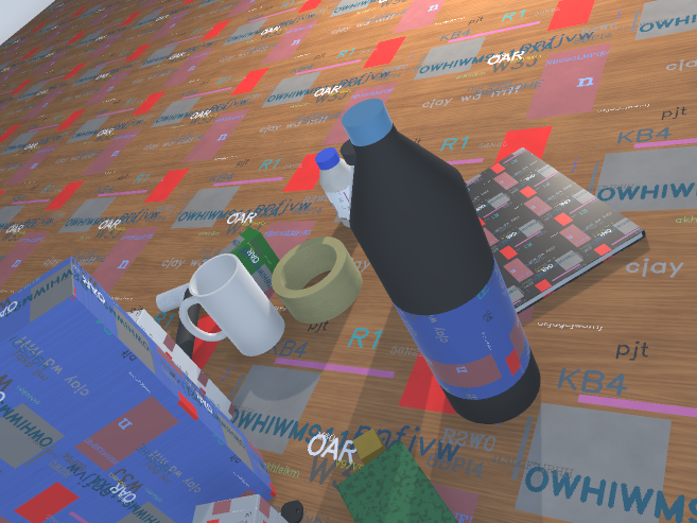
The camera sees the mug at 233,306 at a depth of 28.5 inches.
From the camera, the cube at 369,446 is more distant than the bottle at 438,268 by 5.3 inches.
Measured in 3D, the distance from pixel 390,15 to the mug at 233,306 is 33.6 inches.
The picture puts the sponge at 404,518 at a depth of 20.6 inches.
Pixel 504,224 sits 29.3 inches from the camera.
The sponge at 404,518 and pixel 92,347 are 11.0 inches apart.
The z-distance from the camera to pixel 272,500 is 24.5 inches.
